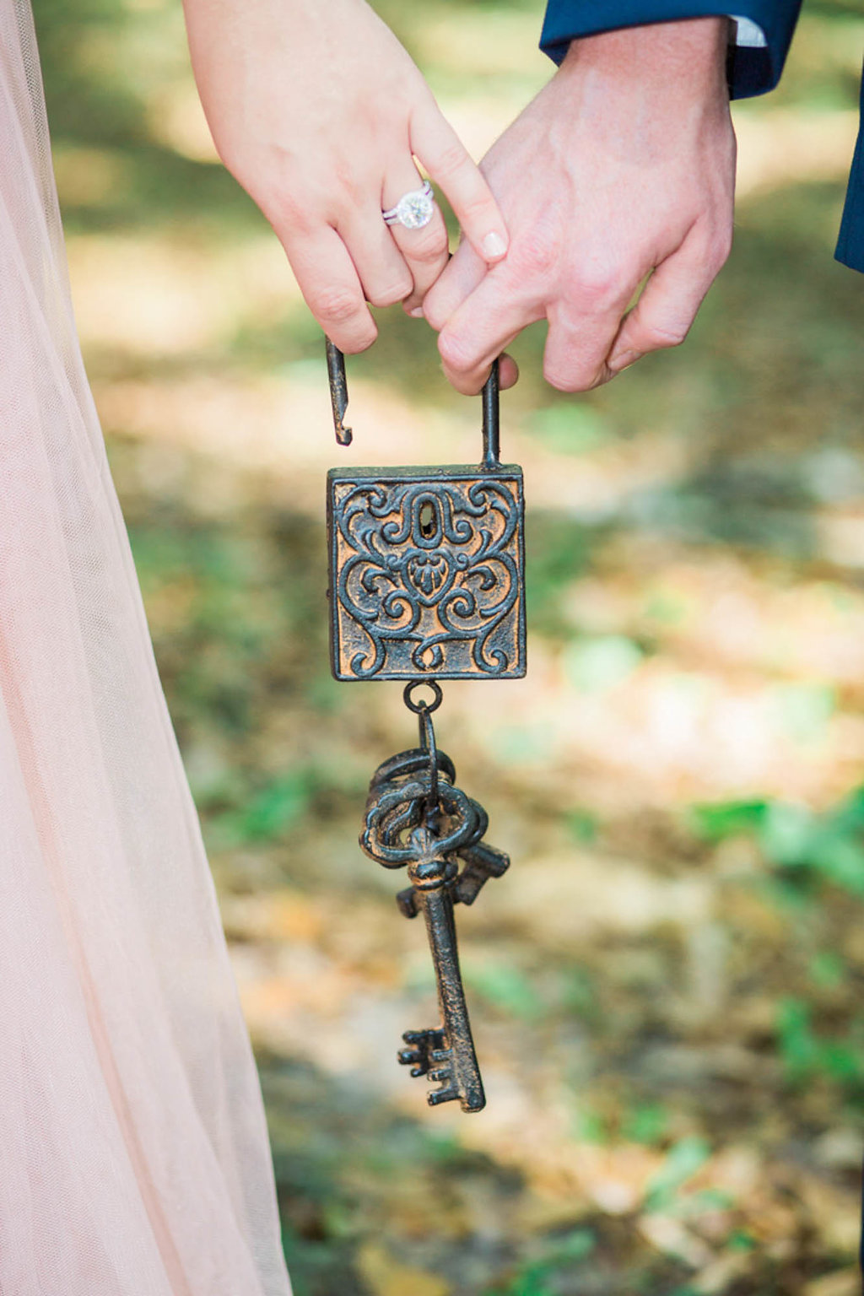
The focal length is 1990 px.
1. Report the depth value at the padlock shackle at (486, 398). Answer in cm.
86.2
2. Straight-line distance, the ornate metal padlock at (425, 636) to the padlock shackle at (486, 398) (cm)?
10.7
3. I'm checking: the point at (641, 254) further than 40 centimetres from the camera?
Yes
4. How much is the distance from the point at (9, 1009) to the point at (641, 254) (cm)?
38.6
5. what is distance between the point at (97, 812) and the point at (136, 817)
Answer in cm.
4.0
6. What's the distance from my viewpoint to the ornate metal padlock at (425, 636) (cm)?
86.7
